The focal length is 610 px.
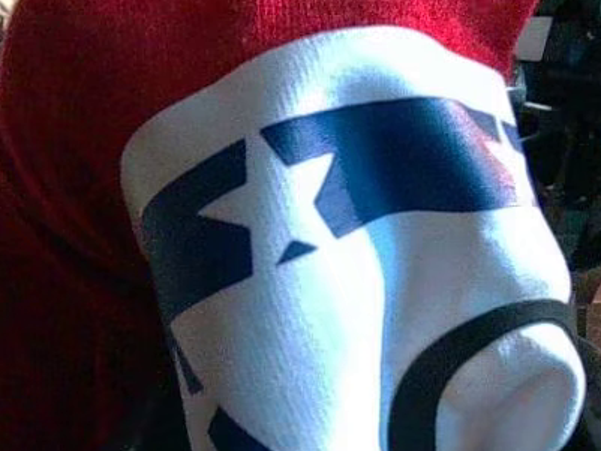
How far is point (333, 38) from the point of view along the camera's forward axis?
0.062 m

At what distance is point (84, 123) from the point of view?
2.78 inches

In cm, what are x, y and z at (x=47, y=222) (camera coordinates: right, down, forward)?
(-3.3, 0.0, 8.0)

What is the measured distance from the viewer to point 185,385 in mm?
61

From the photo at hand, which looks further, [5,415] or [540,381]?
[5,415]

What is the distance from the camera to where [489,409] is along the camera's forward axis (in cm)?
6.1

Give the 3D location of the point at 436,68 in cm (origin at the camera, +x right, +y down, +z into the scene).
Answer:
(1.4, -1.6, 6.4)

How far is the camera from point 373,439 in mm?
58

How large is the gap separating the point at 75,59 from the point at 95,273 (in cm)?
2.8

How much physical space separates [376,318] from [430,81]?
0.025 m

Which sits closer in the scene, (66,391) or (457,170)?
(457,170)

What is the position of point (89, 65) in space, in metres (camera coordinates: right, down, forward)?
(-0.023, -0.017, 0.069)

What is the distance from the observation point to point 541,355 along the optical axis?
0.059 m

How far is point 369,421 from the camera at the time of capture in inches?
2.26

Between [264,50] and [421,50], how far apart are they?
1.6 centimetres

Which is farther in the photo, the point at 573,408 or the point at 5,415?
the point at 5,415

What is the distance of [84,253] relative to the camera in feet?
0.266

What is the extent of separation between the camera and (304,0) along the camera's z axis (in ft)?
0.209

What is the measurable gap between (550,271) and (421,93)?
0.074ft

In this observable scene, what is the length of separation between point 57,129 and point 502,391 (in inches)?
2.28

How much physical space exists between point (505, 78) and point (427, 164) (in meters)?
0.019
